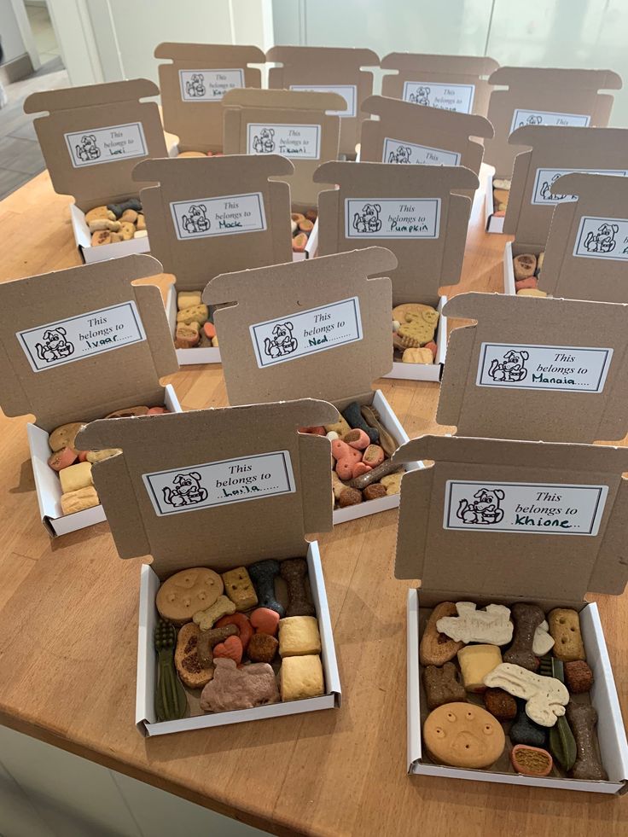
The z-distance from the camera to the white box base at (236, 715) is 55.1 cm.
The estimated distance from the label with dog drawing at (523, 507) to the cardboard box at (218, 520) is 19.9 cm.
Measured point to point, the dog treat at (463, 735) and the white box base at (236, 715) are 13.8 cm apart.
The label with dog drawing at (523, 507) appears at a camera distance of 56.0 cm.
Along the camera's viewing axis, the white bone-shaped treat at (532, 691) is 55.7 cm out.
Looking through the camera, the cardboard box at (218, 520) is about 60.1 cm away.
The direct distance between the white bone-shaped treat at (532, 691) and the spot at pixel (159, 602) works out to 24.6 cm.
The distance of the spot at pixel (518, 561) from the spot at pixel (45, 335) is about 39.4 cm.
